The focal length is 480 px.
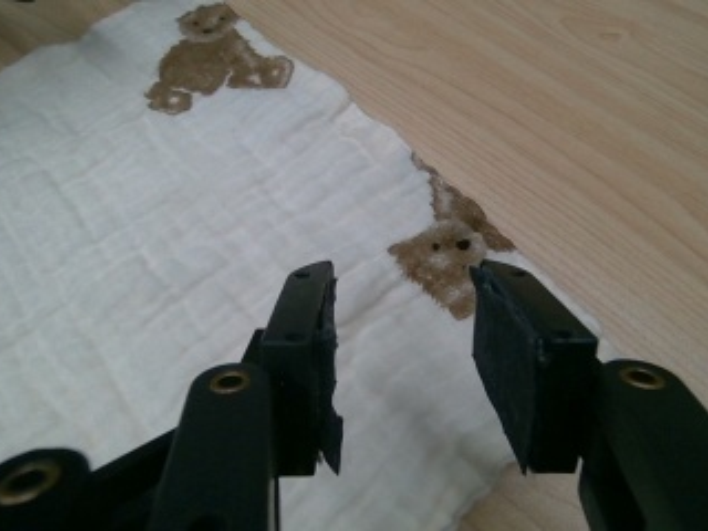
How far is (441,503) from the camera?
0.440 feet

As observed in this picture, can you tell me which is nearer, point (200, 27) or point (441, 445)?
point (441, 445)

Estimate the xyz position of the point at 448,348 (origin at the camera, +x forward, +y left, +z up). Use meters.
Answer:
(0.155, -0.031, -0.027)

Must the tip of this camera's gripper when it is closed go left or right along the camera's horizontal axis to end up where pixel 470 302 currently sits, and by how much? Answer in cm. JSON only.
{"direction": "right", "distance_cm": 2.8}

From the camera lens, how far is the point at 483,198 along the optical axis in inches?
7.15

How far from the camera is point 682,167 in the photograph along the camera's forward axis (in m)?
0.18

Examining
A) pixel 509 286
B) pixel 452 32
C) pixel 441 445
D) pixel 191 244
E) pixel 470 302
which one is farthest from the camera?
pixel 452 32

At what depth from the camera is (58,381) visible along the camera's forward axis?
16.1 centimetres

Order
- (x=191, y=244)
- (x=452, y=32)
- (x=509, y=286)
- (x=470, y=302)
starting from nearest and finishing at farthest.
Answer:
1. (x=509, y=286)
2. (x=470, y=302)
3. (x=191, y=244)
4. (x=452, y=32)

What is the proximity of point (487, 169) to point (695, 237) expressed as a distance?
0.08 m

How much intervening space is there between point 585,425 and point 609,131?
160 mm

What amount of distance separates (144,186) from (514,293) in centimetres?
16.5

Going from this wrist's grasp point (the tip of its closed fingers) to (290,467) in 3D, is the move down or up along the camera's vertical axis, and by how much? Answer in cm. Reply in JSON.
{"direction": "down", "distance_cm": 2.4}

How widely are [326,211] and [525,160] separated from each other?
8.1cm

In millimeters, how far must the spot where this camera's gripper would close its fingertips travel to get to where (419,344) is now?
50

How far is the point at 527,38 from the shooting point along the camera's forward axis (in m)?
0.22

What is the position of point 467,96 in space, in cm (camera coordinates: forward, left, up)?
(20.7, -5.0, 7.3)

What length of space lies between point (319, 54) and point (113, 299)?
143 mm

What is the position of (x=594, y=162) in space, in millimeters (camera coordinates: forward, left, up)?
(185, -94, 40)

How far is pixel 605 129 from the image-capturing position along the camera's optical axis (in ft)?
0.63

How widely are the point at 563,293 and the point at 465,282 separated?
3.3 cm

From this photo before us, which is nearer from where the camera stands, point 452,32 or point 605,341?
point 605,341

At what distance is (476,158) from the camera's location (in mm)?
191

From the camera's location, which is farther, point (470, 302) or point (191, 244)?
point (191, 244)

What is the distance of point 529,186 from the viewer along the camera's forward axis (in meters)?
0.18

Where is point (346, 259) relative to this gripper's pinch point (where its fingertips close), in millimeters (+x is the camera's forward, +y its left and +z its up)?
(61, 14, 8)

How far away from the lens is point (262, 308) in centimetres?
16.7
